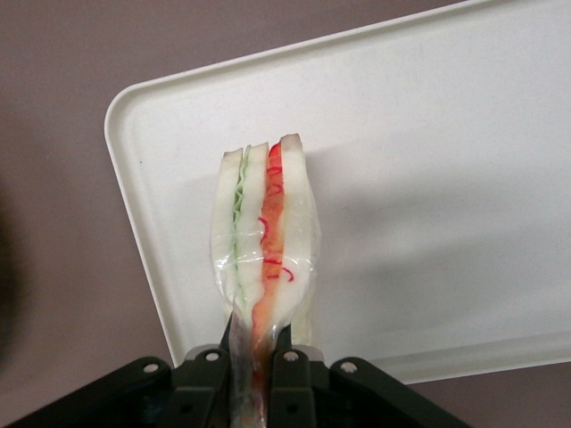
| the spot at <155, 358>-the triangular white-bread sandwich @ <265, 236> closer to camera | the spot at <155, 358> |
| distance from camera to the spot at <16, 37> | 25.6 cm |
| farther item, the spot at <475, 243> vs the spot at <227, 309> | the spot at <475, 243> |
